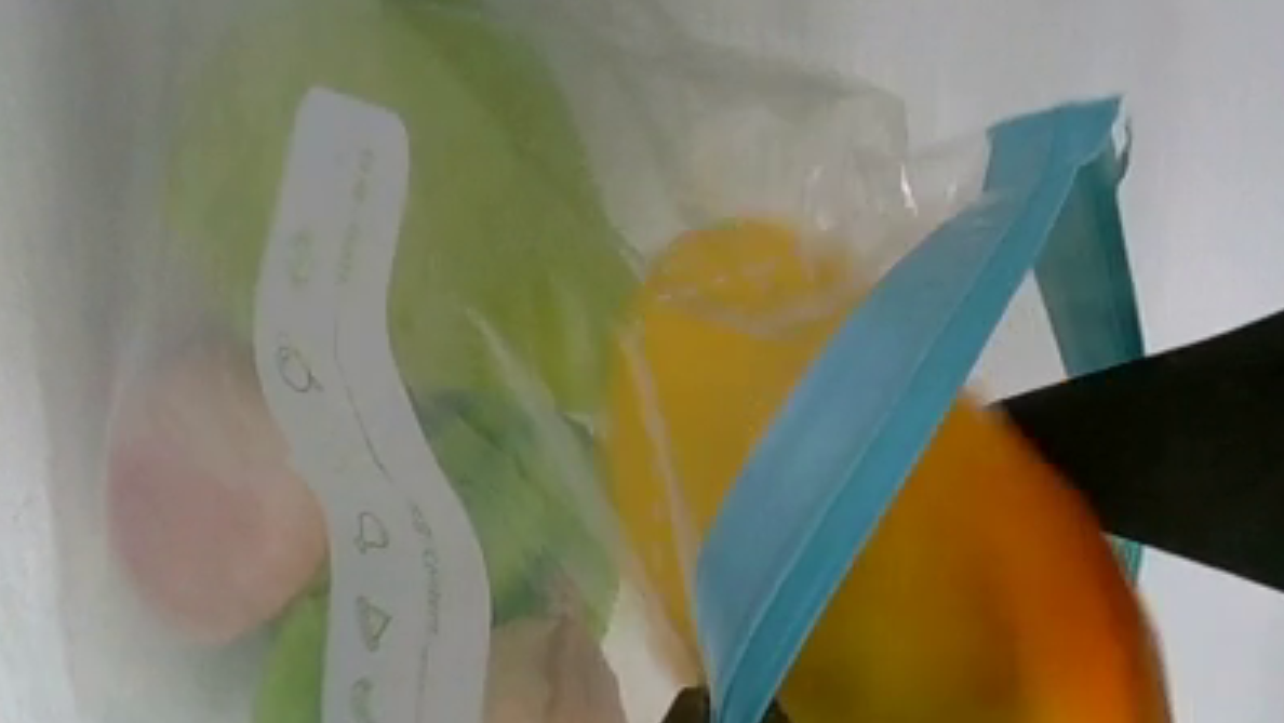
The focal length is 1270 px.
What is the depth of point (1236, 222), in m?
0.378
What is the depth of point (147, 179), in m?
0.238
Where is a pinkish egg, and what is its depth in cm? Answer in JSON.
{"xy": [212, 517], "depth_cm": 25.9}
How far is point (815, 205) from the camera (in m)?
0.302
